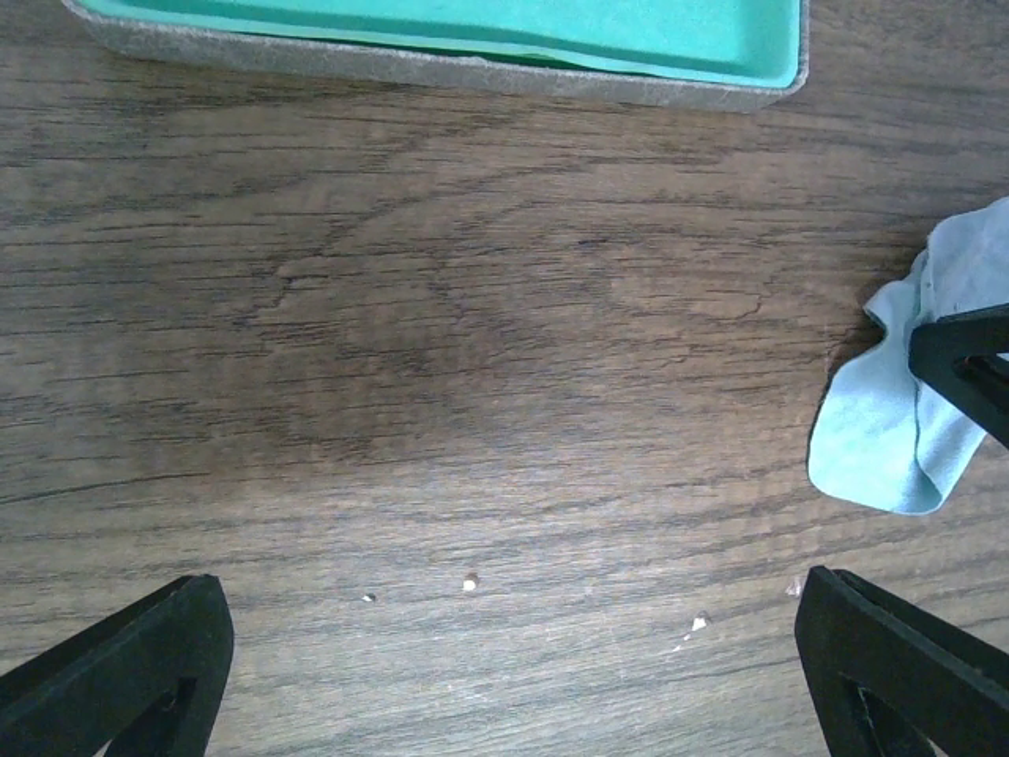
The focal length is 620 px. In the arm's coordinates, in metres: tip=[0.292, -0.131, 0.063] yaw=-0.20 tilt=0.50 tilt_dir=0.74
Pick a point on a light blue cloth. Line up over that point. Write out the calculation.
Light blue cloth: at (891, 448)
Where the gripper would land: (443, 522)
Error right in the picture ≈ 0.142 m
Error up in the picture ≈ 0.010 m
Picture right, in the arm's axes = (cos(yaw), sin(yaw)) = (cos(-0.20), sin(-0.20)) = (0.980, -0.199)
Picture up, in the arm's axes = (-sin(yaw), cos(yaw)) = (0.199, 0.980)
Move = error right · picture right + error up · picture up = 0.142 · (0.980, -0.199) + 0.010 · (0.199, 0.980) = (0.141, -0.018) m
Goal = tip + move = (0.292, -0.131) + (0.141, -0.018) = (0.433, -0.149) m
Distance to move = √(0.141² + (-0.018)²) = 0.142 m
Already lined up (within 0.02 m)? 0.142 ≥ 0.02, so no
